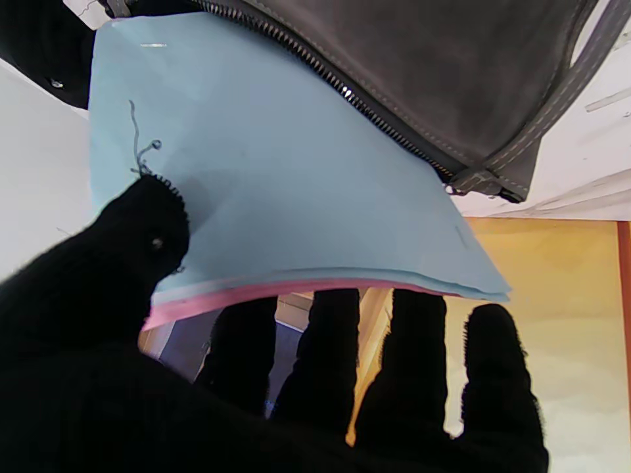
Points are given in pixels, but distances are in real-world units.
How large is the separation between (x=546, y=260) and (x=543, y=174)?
0.119 metres

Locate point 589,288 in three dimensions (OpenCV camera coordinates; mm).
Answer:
(307, 59, 424)

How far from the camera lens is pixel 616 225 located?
0.451 meters

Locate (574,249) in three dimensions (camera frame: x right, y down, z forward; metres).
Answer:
(0.315, 0.017, 0.461)

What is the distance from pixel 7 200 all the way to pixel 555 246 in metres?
1.233

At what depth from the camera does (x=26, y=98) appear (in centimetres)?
89.8

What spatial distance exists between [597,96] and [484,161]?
0.717 ft

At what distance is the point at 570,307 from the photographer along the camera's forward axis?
42.3 centimetres

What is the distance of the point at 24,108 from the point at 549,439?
4.136 feet

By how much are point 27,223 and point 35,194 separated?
87 millimetres

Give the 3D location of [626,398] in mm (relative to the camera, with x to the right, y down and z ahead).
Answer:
(287, 150, 347)

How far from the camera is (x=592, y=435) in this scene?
34.4cm

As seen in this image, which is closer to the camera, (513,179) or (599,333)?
(513,179)

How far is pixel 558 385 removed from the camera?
0.383 metres

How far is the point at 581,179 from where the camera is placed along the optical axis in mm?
407

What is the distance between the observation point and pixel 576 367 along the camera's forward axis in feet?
1.261

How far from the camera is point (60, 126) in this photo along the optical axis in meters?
0.982

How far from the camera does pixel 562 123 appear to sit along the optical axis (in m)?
0.351

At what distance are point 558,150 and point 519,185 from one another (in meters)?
0.242
